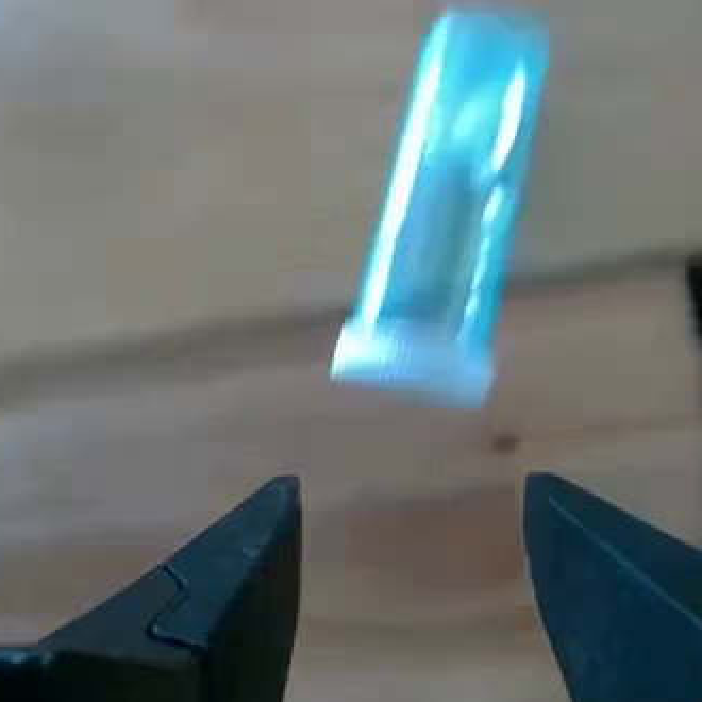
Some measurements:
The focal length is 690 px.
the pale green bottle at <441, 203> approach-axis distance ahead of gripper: 2.5 centimetres
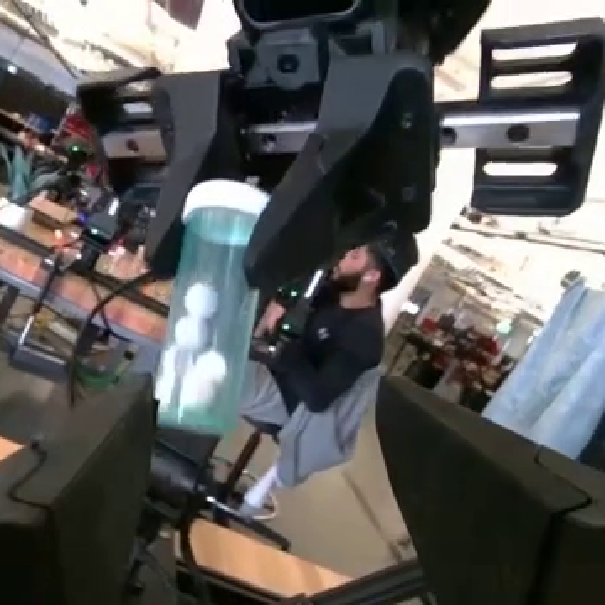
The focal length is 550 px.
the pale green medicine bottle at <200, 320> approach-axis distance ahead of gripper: 3.5 centimetres
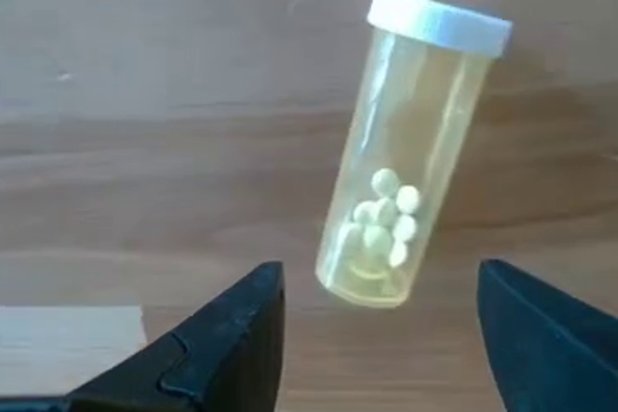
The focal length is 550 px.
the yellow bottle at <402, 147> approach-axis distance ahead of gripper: 1.9 centimetres
